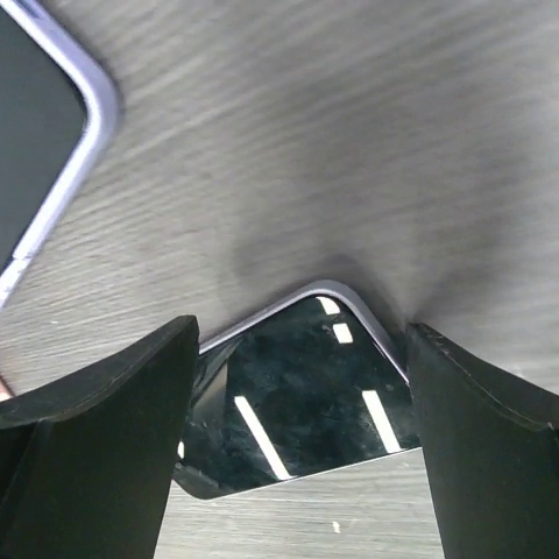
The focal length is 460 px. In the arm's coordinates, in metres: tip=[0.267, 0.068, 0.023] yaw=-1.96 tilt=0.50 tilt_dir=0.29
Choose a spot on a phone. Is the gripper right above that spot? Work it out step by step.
Phone: pixel (302, 390)
Going straight down, the gripper lands at: (305, 323)
Offset right in the image: about -0.001 m
Offset up in the image: about -0.030 m
Image right, in the arm's axes = (cos(yaw), sin(yaw)) = (cos(-1.96), sin(-1.96)) = (-0.379, -0.925)
Image up, in the arm's axes = (-sin(yaw), cos(yaw)) = (0.925, -0.379)
Move = offset right * image right + offset up * image up = -0.001 * (-0.379, -0.925) + (-0.030) * (0.925, -0.379) = (-0.027, 0.012) m
Goal = tip + move = (0.267, 0.068) + (-0.027, 0.012) = (0.240, 0.080) m
Length of the move = sqrt((-0.027)^2 + 0.012^2) = 0.030 m
Lined up (within 0.02 m)? 0.030 >= 0.02, so no
